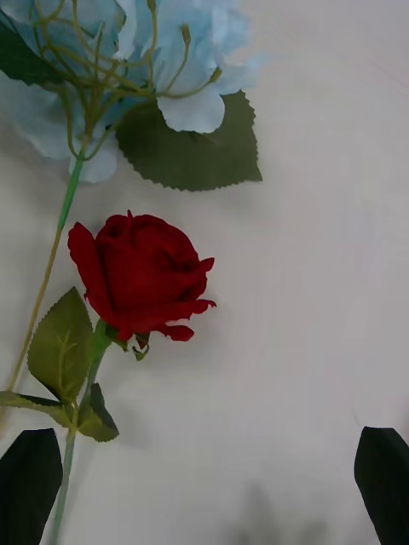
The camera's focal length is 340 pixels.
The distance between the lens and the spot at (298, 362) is 24.4 centimetres.
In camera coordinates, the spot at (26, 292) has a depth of 22.7 centimetres.
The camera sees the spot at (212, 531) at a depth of 24.8 centimetres.
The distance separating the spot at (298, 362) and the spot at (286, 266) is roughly 7.0 centimetres.
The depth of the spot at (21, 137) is 21.9 centimetres.
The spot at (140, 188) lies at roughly 22.8 centimetres from the camera.
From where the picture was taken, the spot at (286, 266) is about 23.8 centimetres away.
